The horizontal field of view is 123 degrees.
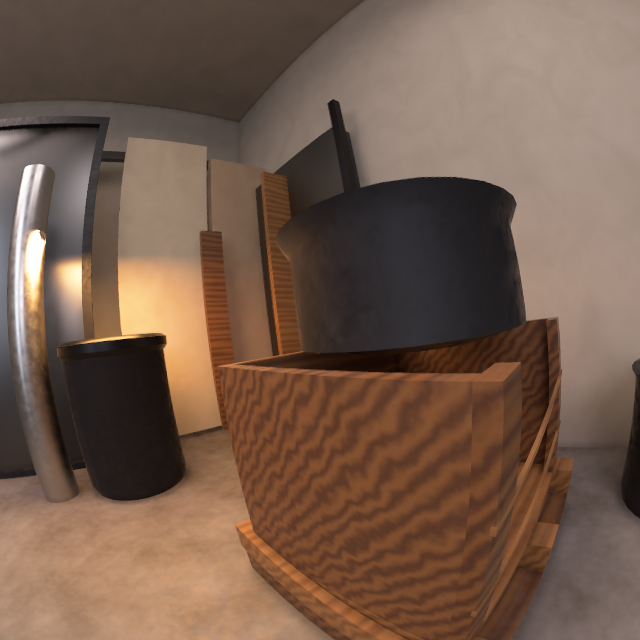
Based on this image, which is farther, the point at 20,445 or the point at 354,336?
the point at 20,445

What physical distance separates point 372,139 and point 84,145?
246.7cm

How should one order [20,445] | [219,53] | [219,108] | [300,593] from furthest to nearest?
[219,108] > [219,53] > [20,445] > [300,593]

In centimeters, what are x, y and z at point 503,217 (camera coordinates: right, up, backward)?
(39.0, 21.8, -52.8)

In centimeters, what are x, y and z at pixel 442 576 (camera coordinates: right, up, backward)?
(17.0, -35.6, -28.2)

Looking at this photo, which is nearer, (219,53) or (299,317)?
(299,317)

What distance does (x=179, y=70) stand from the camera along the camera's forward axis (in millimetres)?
2331

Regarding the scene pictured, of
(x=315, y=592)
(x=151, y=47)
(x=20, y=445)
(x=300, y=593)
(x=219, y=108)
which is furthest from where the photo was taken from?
(x=219, y=108)

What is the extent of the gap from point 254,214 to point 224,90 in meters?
1.890

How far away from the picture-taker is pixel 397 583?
0.343 meters

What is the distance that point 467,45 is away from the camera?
1.234 meters

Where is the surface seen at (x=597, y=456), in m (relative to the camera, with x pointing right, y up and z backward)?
(1.402, -0.690, -0.932)

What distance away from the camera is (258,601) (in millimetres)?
633

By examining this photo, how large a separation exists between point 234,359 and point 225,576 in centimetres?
206.5

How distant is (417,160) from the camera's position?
1737 millimetres

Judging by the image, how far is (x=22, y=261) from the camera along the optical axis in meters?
1.068

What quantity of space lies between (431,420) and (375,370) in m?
0.839

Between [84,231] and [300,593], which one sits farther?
[84,231]

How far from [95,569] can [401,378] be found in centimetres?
136.2

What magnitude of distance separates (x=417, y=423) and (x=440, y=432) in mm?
31

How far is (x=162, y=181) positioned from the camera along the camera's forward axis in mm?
2324

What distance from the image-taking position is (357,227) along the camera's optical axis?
0.514 meters

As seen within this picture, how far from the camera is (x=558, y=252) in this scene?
1.167 metres
